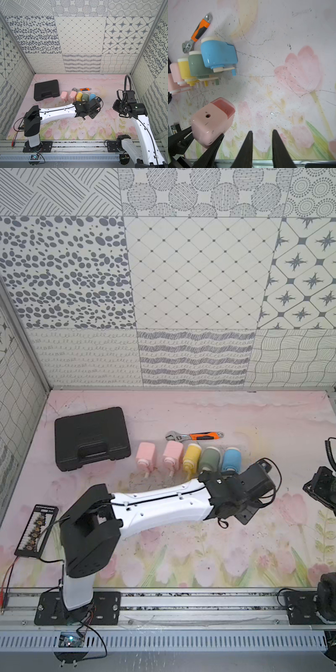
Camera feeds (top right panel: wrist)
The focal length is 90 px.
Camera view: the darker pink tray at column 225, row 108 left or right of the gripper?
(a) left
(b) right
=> (a) left
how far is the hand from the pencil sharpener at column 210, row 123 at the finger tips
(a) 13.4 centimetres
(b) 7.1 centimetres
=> (a) 13.4 centimetres
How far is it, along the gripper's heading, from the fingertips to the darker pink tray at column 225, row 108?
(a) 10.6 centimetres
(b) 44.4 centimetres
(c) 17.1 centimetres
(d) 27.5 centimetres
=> (a) 10.6 centimetres
